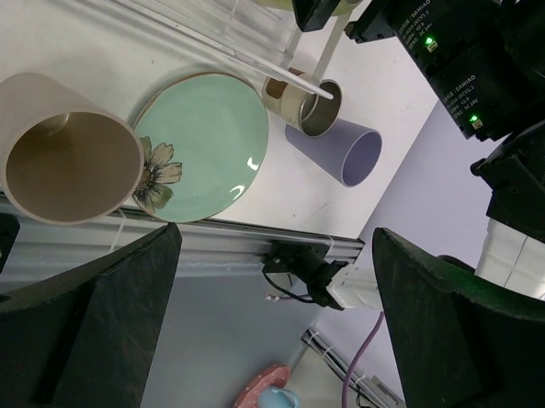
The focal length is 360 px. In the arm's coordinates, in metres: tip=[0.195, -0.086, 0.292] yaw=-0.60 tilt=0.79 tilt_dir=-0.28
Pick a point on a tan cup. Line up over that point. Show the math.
Tan cup: at (297, 108)
Spot straight below the gripper: (61, 66)
Offset right in the image ~ 0.217 m
Offset up in the image ~ -0.083 m
Image right, in the arm's axes = (cos(yaw), sin(yaw)) = (cos(-0.60), sin(-0.60)) = (0.825, -0.565)
Image up, in the arm's axes = (-sin(yaw), cos(yaw)) = (0.565, 0.825)
Move = offset right * image right + offset up * image up = 0.217 * (0.825, -0.565) + (-0.083) * (0.565, 0.825) = (0.132, -0.191) m
New position = tip + move = (0.195, -0.086) + (0.132, -0.191) = (0.327, -0.277) m
Length of the move = sqrt(0.132**2 + (-0.191)**2) = 0.232 m
Lined up before moving (within 0.02 m)? 0.232 >= 0.02, so no
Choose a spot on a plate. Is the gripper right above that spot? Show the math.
Plate: at (201, 131)
Spot straight below the gripper: (61, 66)
Offset right in the image ~ 0.122 m
Offset up in the image ~ -0.107 m
Image right, in the arm's axes = (cos(yaw), sin(yaw)) = (cos(-0.60), sin(-0.60)) = (0.825, -0.565)
Image up, in the arm's axes = (-sin(yaw), cos(yaw)) = (0.565, 0.825)
Move = offset right * image right + offset up * image up = 0.122 * (0.825, -0.565) + (-0.107) * (0.565, 0.825) = (0.040, -0.157) m
New position = tip + move = (0.195, -0.086) + (0.040, -0.157) = (0.235, -0.243) m
Length of the move = sqrt(0.040**2 + (-0.157)**2) = 0.162 m
Lined up (within 0.02 m)? 0.162 >= 0.02, so no
